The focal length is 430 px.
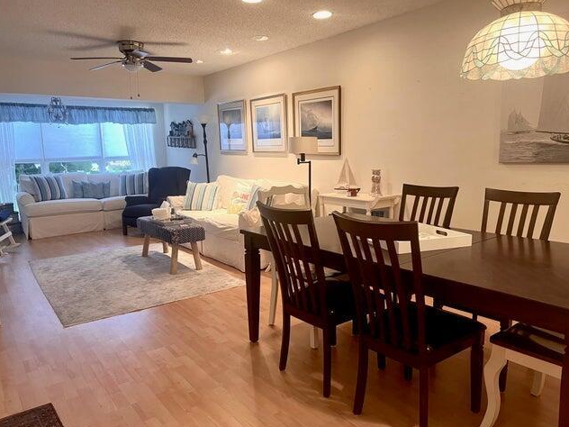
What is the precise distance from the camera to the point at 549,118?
2.98 m

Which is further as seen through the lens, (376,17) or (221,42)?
(221,42)

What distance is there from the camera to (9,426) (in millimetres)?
2033

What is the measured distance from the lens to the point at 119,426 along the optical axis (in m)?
2.02

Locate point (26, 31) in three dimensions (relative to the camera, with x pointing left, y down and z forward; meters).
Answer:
(2.44, -1.72, 4.09)

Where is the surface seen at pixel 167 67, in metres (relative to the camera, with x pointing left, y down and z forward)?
(1.63, -2.03, 6.02)

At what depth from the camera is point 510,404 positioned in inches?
82.6

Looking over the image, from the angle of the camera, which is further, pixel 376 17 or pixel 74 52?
pixel 74 52

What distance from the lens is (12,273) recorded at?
15.1 feet

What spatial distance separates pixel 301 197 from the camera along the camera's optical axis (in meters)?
4.32

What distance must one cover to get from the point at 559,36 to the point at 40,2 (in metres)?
3.48

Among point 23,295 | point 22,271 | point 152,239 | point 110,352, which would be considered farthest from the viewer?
point 152,239

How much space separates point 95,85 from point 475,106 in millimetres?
4879

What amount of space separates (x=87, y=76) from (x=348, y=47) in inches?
142

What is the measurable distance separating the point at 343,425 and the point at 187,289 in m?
2.28

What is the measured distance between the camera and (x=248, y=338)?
2901 millimetres

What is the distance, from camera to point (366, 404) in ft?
7.04

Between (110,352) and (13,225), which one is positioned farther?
(13,225)

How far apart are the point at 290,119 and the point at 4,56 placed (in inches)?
138

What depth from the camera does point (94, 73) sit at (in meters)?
5.87

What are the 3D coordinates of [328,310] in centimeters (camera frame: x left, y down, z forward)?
(-22, 49, 219)

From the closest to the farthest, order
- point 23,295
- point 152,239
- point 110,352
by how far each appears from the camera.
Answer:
point 110,352, point 23,295, point 152,239

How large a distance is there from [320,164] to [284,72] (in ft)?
4.11
